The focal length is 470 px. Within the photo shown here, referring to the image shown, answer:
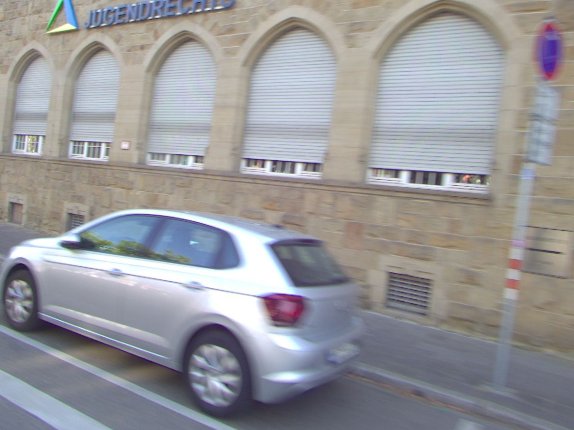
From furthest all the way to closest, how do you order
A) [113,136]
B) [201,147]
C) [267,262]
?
[113,136], [201,147], [267,262]

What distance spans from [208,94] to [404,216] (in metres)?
4.93

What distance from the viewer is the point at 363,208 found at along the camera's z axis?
306 inches

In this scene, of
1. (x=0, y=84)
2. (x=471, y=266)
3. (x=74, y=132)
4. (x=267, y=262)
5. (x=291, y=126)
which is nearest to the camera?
(x=267, y=262)

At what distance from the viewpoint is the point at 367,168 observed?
26.0 ft

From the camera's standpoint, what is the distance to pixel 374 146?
8.03 meters

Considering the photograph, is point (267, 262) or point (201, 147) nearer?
point (267, 262)

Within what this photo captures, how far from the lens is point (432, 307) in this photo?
23.6ft

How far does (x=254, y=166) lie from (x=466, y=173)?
13.0ft

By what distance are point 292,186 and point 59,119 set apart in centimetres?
715

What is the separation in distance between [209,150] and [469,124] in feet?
15.8

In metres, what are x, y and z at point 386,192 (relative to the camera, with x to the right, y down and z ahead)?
(1.58, -0.35, 7.56)

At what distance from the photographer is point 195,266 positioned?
379 centimetres

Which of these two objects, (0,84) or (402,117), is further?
(0,84)

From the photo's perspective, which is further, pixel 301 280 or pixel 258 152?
pixel 258 152

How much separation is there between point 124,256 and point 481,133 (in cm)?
559

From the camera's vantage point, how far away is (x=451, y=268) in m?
7.10

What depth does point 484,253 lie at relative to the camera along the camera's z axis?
22.5ft

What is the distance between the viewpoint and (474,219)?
6.95m

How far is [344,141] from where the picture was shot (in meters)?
7.98

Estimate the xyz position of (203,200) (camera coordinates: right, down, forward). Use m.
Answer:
(-1.69, -0.28, 9.39)

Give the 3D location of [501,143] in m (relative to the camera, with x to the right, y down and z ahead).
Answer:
(3.07, -0.99, 6.87)

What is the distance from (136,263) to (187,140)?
6.47m
